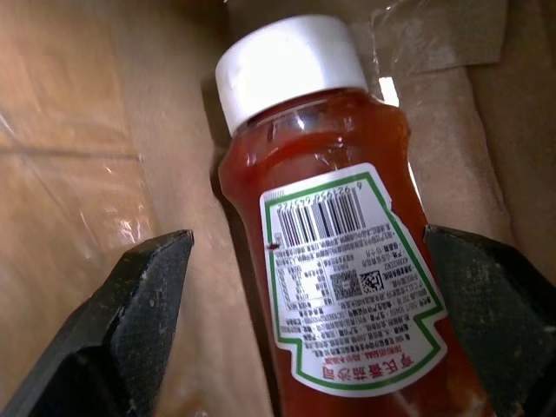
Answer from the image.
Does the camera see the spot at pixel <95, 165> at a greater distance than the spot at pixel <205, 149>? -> Nope.
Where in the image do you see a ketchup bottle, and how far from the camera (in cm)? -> <338, 252>, 9.6 cm
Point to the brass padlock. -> I can't see the brass padlock here.
